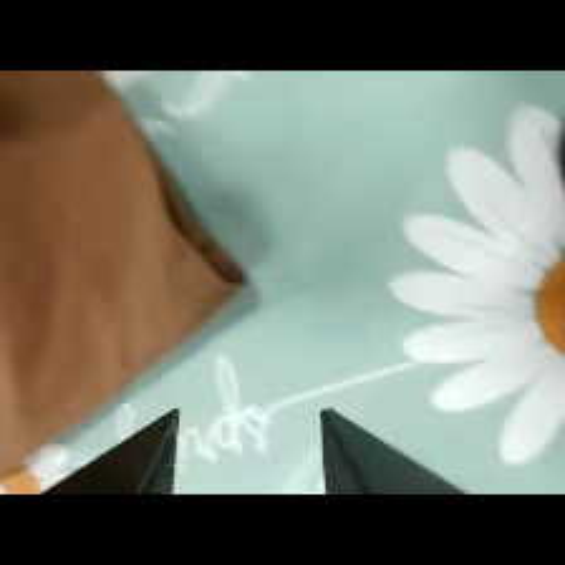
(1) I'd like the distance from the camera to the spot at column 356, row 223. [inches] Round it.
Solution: about 8 in
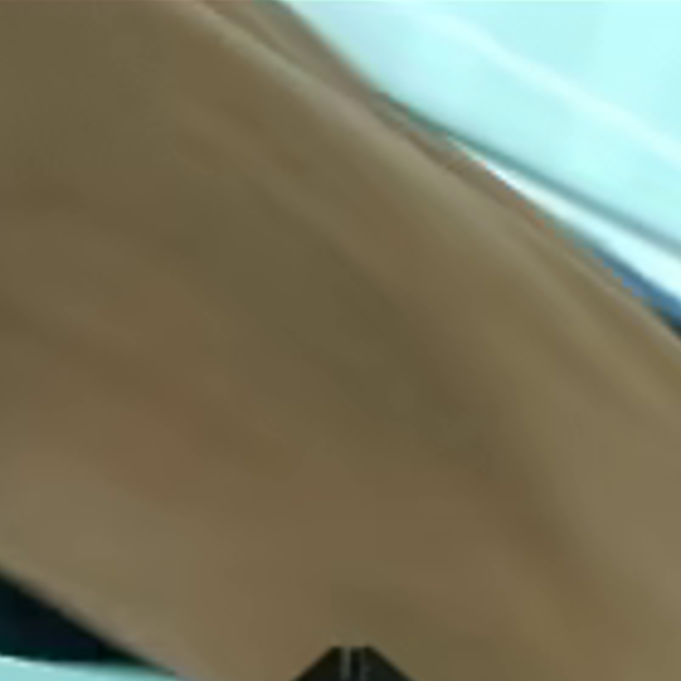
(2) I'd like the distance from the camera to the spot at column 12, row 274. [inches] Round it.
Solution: about 14 in
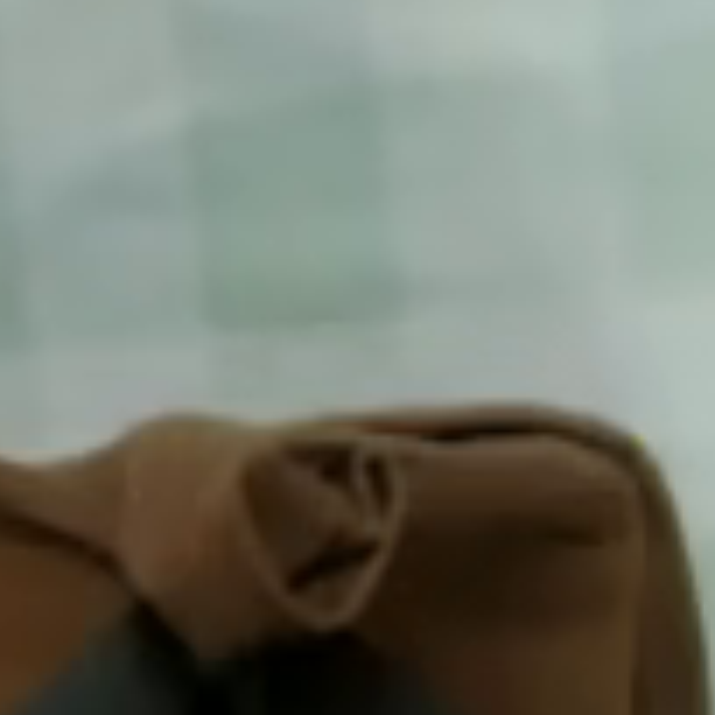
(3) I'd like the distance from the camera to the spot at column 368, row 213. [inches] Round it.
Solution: about 11 in
